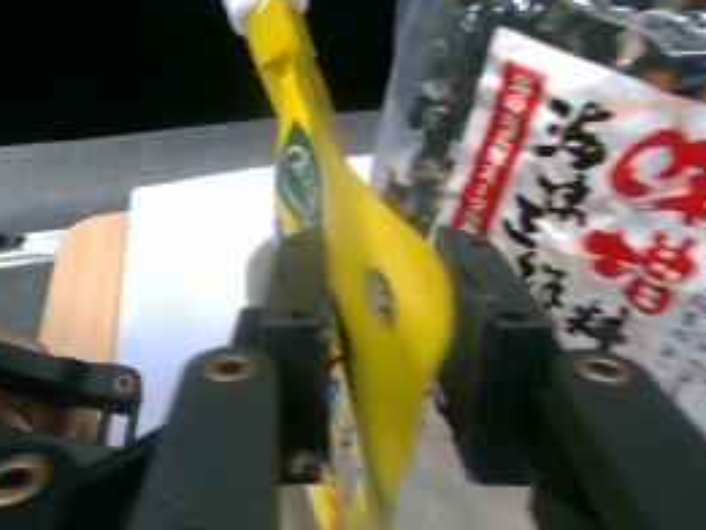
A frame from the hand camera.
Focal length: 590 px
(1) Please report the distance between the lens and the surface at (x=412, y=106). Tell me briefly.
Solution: The surface at (x=412, y=106) sits 19.0 cm from the camera.
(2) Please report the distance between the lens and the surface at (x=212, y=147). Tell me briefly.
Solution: The surface at (x=212, y=147) sits 149.3 cm from the camera.
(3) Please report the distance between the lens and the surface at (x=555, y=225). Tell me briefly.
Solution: The surface at (x=555, y=225) sits 16.9 cm from the camera.
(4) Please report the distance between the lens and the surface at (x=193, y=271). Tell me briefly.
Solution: The surface at (x=193, y=271) sits 34.3 cm from the camera.
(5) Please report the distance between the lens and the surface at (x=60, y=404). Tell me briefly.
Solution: The surface at (x=60, y=404) sits 16.3 cm from the camera.
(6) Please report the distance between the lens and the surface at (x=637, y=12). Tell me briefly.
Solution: The surface at (x=637, y=12) sits 13.9 cm from the camera.
